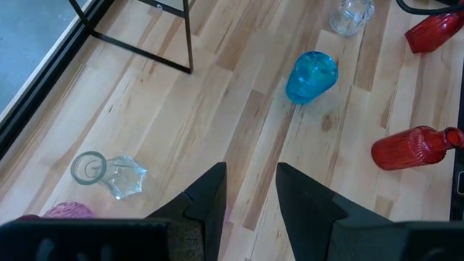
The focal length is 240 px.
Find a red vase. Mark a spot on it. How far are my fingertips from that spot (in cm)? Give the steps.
Where the fingertips would meet: at (255, 173), depth ~ 11.0 cm
Red vase: at (415, 148), depth ~ 34.2 cm
Ahead = object depth - fingertip depth = 34.2 - 11.0 = 23.2 cm
Right of the fingertips ~ 25.7 cm
Down from the fingertips ~ 0.4 cm
Total distance = sqrt(ahead**2 + right**2 + down**2) = sqrt(23.2**2 + 25.7**2 + 0.4**2) = 34.6 cm
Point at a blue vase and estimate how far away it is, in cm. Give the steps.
Location: (313, 77)
Edges: (286, 92), (332, 59)
Size in the image = sqrt((332 - 286)**2 + (92 - 59)**2) = 57 px
Physical size ~ 9.5 cm
Distance from the camera = focal length * physical size / size in the image = 240 * 9.5 / 57 = 40.0 cm
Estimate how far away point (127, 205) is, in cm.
36.2
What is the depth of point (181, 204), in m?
0.065
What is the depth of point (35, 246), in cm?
3.6
